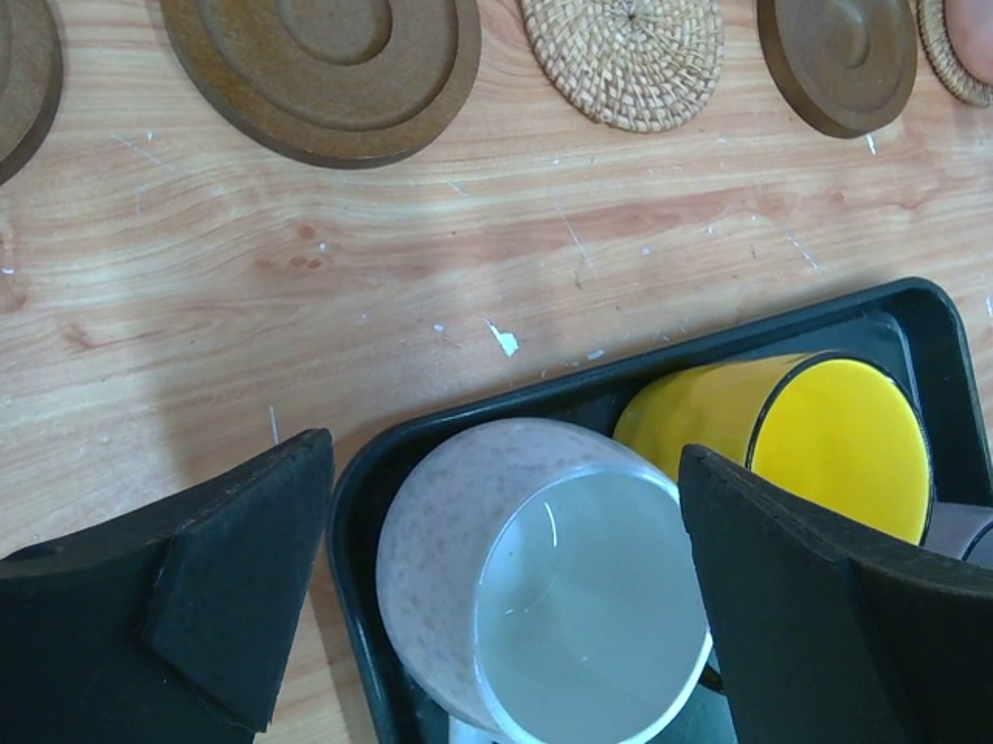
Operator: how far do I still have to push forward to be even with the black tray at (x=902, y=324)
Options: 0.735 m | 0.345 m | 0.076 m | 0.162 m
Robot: 0.162 m
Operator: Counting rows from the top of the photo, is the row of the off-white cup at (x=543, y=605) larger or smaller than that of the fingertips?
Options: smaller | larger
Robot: larger
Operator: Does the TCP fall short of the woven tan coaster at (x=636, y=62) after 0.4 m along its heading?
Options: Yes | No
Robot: No
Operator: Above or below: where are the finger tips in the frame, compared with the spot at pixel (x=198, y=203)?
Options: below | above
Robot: below
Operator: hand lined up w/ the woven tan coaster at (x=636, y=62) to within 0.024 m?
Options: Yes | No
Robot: No
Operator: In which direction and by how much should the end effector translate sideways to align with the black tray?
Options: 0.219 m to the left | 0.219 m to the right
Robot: 0.219 m to the right
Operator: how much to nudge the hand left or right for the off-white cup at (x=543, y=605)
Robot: 0.015 m to the right
